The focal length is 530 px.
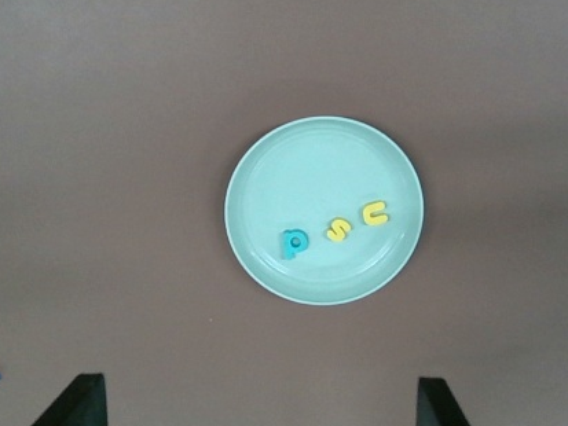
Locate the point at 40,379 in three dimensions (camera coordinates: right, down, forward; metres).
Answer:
(-0.283, 0.194, 0.631)

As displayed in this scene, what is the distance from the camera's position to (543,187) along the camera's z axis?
0.541 meters

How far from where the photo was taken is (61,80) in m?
0.523

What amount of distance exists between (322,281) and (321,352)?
0.093m

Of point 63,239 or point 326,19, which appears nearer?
point 326,19

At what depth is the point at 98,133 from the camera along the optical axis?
53.9cm

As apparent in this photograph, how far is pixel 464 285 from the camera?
0.577m

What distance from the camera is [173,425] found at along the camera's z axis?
2.118 ft

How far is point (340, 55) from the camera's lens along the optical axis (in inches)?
19.99

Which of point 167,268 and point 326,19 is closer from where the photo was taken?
point 326,19

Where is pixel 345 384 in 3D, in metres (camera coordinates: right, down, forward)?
(0.072, 0.199, 0.621)

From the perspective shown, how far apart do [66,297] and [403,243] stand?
1.218 feet

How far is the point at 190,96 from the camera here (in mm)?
524

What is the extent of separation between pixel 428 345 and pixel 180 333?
280 mm

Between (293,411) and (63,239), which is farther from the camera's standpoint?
(293,411)

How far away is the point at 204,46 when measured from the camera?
20.03 inches

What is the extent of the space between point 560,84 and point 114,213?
471 millimetres

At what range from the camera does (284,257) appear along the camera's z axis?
56.8cm

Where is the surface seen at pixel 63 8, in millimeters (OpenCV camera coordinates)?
(-208, -194, 502)

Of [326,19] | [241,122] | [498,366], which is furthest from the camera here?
[498,366]

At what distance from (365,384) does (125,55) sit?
442mm

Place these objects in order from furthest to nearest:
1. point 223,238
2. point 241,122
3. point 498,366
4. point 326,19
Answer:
point 498,366, point 223,238, point 241,122, point 326,19

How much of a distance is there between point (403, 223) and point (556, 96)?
196mm
